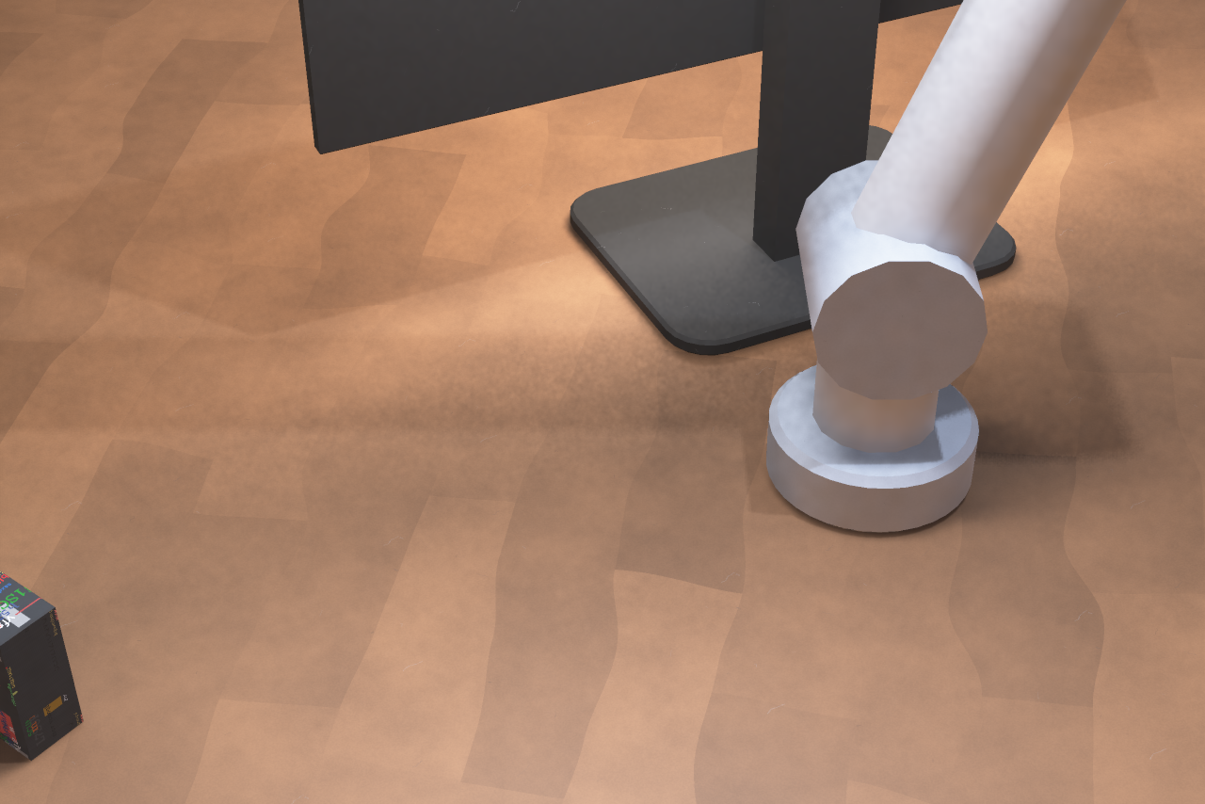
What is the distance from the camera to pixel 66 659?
800 mm

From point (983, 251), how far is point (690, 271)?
0.547 ft

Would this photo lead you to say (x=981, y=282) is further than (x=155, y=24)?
No

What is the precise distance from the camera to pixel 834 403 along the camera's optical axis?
905mm

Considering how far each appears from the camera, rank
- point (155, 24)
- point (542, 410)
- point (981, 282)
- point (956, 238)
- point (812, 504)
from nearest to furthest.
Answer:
point (956, 238), point (812, 504), point (542, 410), point (981, 282), point (155, 24)

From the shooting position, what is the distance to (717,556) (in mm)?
905

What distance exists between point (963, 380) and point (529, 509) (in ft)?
0.81

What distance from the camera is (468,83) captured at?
3.144ft

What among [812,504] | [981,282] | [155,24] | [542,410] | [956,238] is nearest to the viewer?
[956,238]

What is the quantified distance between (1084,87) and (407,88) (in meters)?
0.52

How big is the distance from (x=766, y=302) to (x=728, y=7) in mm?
160

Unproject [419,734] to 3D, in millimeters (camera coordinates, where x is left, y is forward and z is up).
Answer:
(78, 818, -141)

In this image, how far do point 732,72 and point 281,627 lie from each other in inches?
22.23

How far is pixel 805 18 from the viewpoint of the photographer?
99.3cm

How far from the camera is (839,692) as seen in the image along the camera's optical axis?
0.84 metres

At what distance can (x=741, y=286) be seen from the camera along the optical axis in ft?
3.48

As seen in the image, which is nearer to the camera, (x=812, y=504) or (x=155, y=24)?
(x=812, y=504)

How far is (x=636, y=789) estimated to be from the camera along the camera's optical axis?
2.606 feet

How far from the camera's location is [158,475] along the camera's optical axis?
37.51 inches

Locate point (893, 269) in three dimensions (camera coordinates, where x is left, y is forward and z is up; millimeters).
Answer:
(-125, 830, 57)

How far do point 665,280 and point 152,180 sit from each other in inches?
13.08

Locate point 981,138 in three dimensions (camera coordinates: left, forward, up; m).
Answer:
(-0.158, 0.806, 0.110)

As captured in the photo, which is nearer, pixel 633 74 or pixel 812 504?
pixel 812 504
